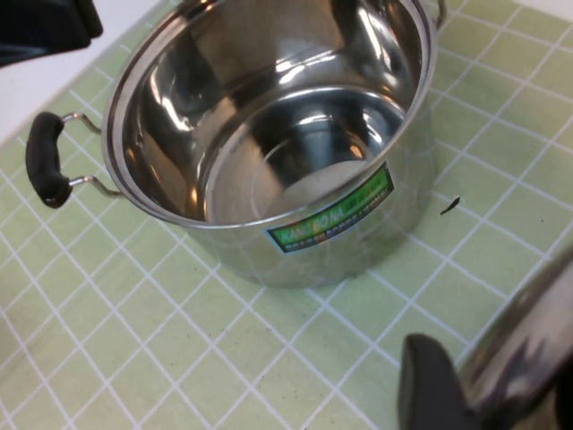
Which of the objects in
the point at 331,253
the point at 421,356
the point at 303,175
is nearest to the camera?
the point at 421,356

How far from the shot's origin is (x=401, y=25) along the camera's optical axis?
1.189ft

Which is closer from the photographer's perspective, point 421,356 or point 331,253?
point 421,356

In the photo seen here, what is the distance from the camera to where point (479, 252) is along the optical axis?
14.80 inches

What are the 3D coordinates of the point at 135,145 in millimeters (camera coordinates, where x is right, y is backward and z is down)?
(-109, -399, -59)

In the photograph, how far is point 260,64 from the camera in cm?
46.5

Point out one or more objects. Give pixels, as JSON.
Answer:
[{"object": "blurred lid", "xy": [528, 359]}]

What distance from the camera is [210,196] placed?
47.3cm

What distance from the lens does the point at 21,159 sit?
0.599 metres

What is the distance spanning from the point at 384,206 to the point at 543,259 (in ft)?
0.380

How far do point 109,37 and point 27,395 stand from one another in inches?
16.26

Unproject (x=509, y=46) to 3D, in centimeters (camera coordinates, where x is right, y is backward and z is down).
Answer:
(18.3, -44.5, -14.7)

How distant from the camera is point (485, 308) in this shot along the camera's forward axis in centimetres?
35.7

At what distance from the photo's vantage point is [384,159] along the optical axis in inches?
11.62

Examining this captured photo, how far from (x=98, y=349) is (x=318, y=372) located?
0.623 feet

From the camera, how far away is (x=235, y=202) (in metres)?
0.467

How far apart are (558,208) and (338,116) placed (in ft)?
0.611

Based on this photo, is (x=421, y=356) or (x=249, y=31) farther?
(x=249, y=31)
